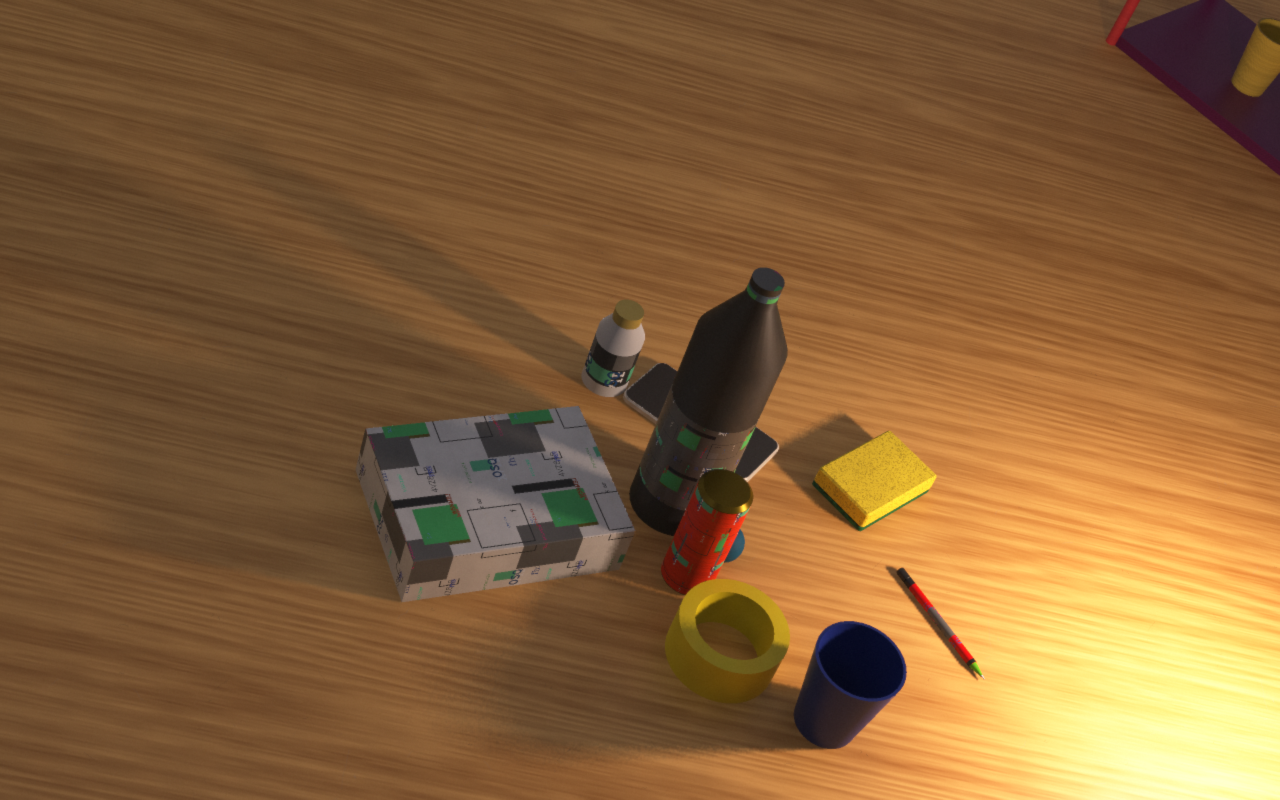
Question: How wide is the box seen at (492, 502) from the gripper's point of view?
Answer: approx. 23 cm

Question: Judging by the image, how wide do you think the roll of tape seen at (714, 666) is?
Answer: approx. 10 cm

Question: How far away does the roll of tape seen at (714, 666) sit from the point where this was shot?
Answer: approx. 165 cm

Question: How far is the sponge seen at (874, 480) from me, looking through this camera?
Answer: approx. 190 cm

